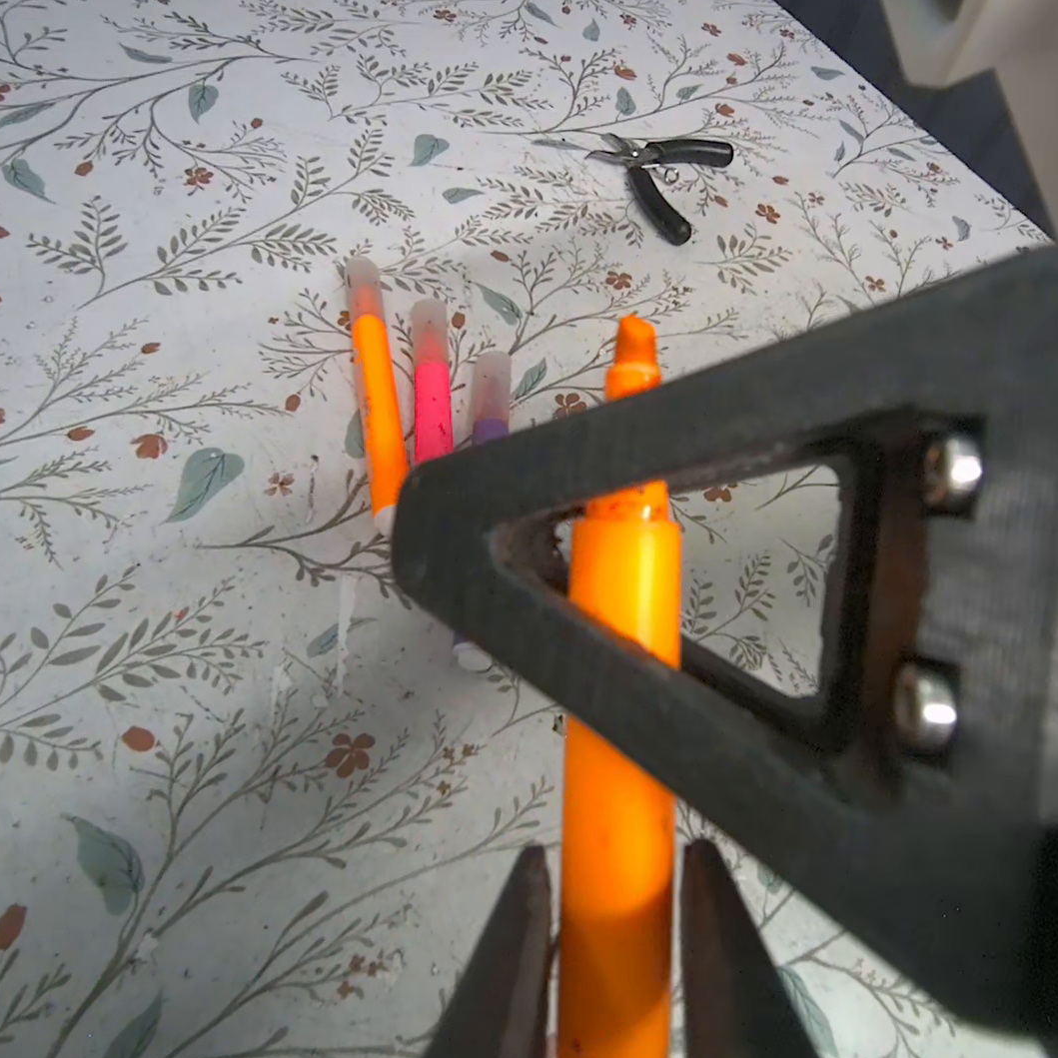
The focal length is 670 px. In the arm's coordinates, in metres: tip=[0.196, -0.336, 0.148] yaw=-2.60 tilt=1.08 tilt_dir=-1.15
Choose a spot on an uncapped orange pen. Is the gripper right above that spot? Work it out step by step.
Uncapped orange pen: pixel (621, 620)
Going straight down, the gripper lands at: (609, 883)
Gap right in the image ≈ -0.005 m
Gap up in the image ≈ 0.023 m
Image right, in the arm's axes = (cos(yaw), sin(yaw)) = (cos(-2.60), sin(-2.60)) = (-0.857, -0.516)
Image up, in the arm's axes = (-sin(yaw), cos(yaw)) = (0.516, -0.857)
Move = gap right × image right + gap up × image up = -0.005 × (-0.857, -0.516) + 0.023 × (0.516, -0.857) = (0.016, -0.017) m
New position = tip + move = (0.196, -0.336) + (0.016, -0.017) = (0.212, -0.353) m
Length of the move = √(0.016² + (-0.017)²) = 0.023 m
Lined up (within 0.02 m)? 0.023 ≥ 0.02, so no
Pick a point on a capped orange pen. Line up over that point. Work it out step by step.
Capped orange pen: pixel (378, 403)
Going straight down, the gripper lands at: (609, 883)
Gap right in the image ≈ -0.069 m
Gap up in the image ≈ 0.172 m
Image right, in the arm's axes = (cos(yaw), sin(yaw)) = (cos(-2.60), sin(-2.60)) = (-0.857, -0.516)
Image up, in the arm's axes = (-sin(yaw), cos(yaw)) = (0.516, -0.857)
Move = gap right × image right + gap up × image up = -0.069 × (-0.857, -0.516) + 0.172 × (0.516, -0.857) = (0.148, -0.112) m
New position = tip + move = (0.196, -0.336) + (0.148, -0.112) = (0.344, -0.448) m
Length of the move = √(0.148² + (-0.112)²) = 0.186 m
Lined up already (within 0.02 m)? 0.186 ≥ 0.02, so no
